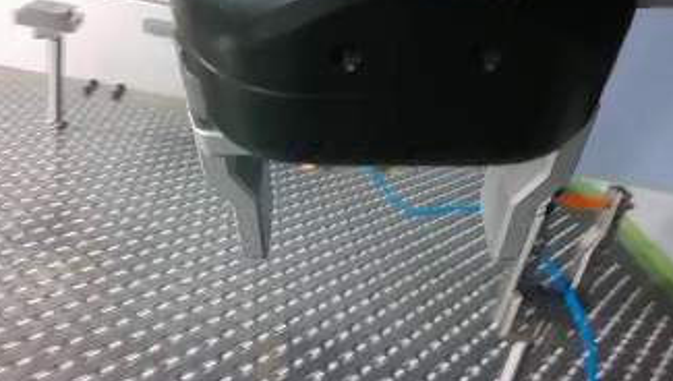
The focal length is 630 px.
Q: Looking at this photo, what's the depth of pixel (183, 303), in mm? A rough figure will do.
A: Estimated at 384 millimeters.
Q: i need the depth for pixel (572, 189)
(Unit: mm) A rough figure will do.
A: Looks like 752 millimeters.
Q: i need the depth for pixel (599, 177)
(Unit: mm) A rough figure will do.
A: Roughly 891 millimeters.
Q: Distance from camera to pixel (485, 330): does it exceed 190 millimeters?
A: Yep
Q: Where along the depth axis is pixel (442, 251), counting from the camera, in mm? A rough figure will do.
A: The depth is 522 millimeters.
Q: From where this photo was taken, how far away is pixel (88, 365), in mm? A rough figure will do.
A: I'd say 320 millimeters.
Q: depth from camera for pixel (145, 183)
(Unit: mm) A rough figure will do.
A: I'd say 524 millimeters.
